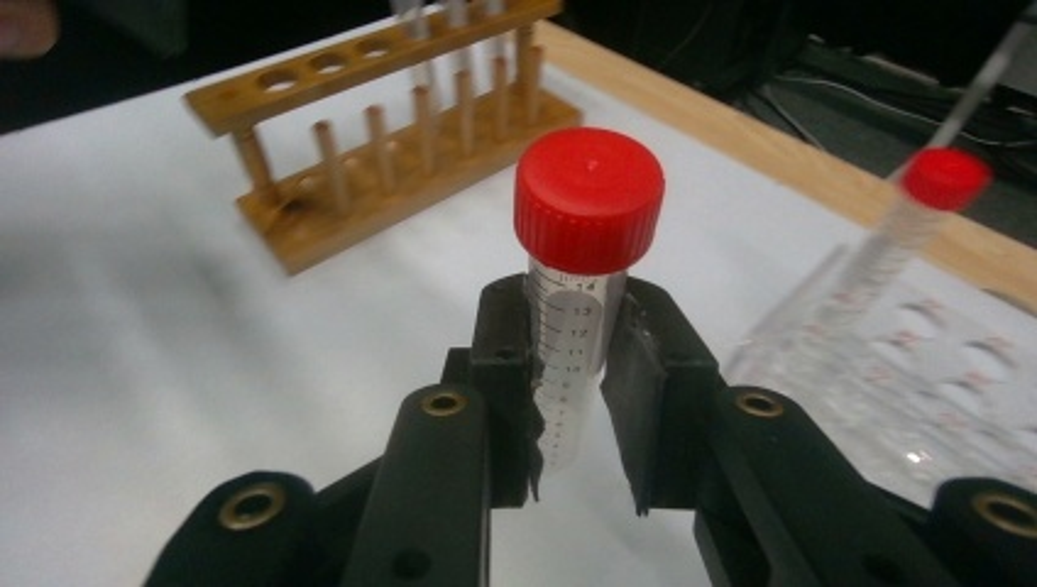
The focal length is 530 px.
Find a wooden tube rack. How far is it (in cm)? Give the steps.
Location: (314, 211)
Edge pixels: (367, 34), (424, 206)
Apparent size = √((424 − 367)² + (206 − 34)²) = 181 px
Real size ≈ 10.4 cm
Depth = focal length × real size / apparent size = 530 × 10.4 / 181 = 30.5 cm
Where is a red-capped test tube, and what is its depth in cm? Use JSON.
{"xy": [588, 177], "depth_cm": 6.0}
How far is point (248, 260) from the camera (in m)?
0.310
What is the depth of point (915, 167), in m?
0.174
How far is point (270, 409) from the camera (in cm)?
24.8
